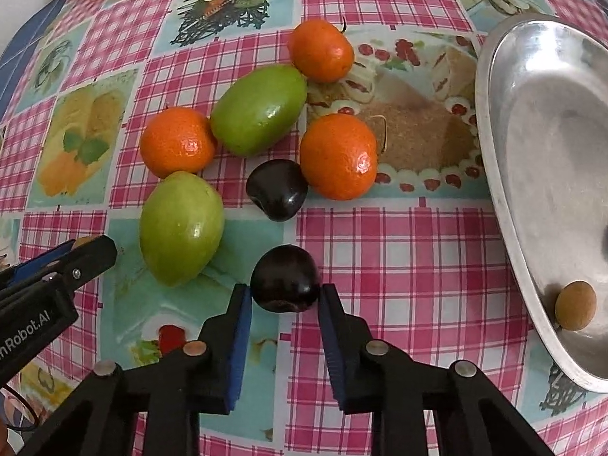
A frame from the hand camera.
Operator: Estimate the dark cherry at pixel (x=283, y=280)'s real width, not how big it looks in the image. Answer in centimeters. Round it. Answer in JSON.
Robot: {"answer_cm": 3}
